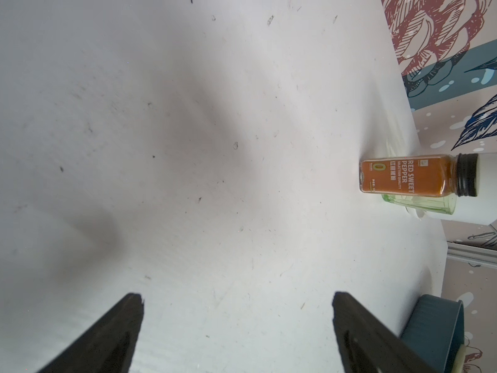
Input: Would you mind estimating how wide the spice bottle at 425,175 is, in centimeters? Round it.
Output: 4 cm.
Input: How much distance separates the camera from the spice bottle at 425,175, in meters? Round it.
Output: 0.23 m.
